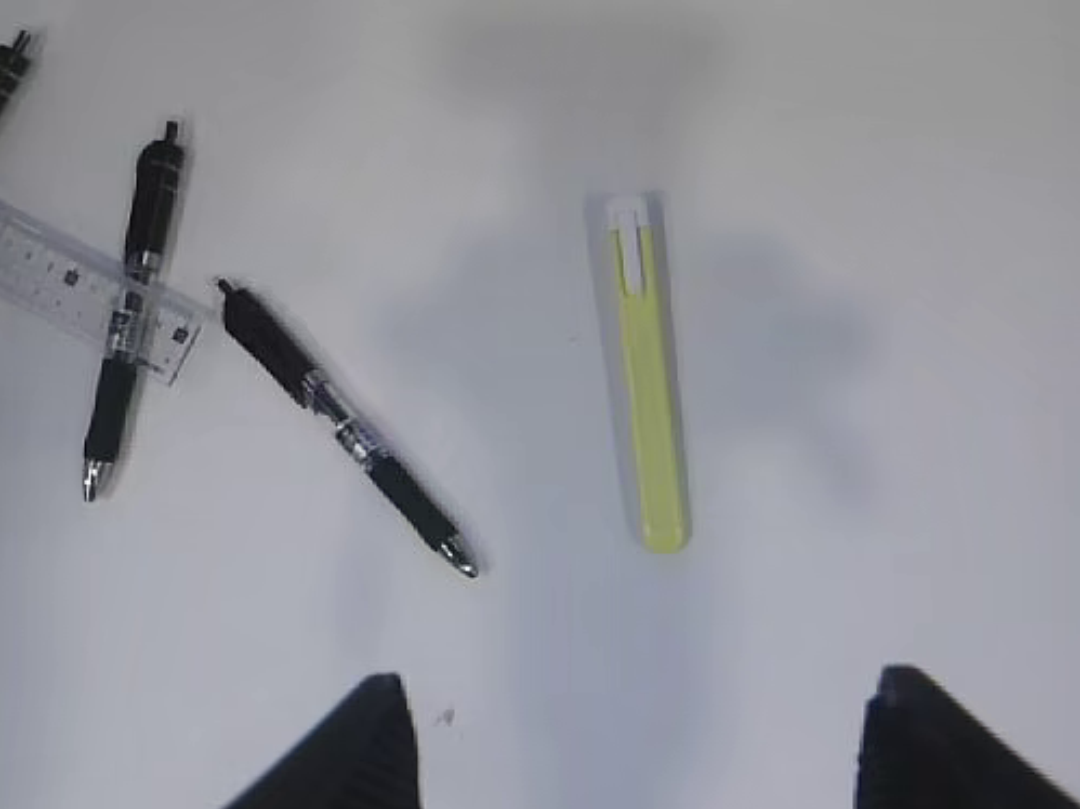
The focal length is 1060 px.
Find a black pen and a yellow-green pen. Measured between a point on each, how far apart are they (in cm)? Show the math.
Black pen: at (249, 323), depth: about 39.5 cm
Yellow-green pen: at (628, 215), depth: about 37.7 cm
Difference across the image: about 14.5 cm
Depth difference = 39.5 - 37.7 = 1.8 cm
Straight-line distance = sqrt(difference across the image^2 + depth difference^2) = sqrt(14.5^2 + 1.8^2) = 14.6 cm
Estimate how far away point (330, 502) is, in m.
0.40
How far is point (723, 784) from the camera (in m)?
0.37
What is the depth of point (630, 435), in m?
0.38
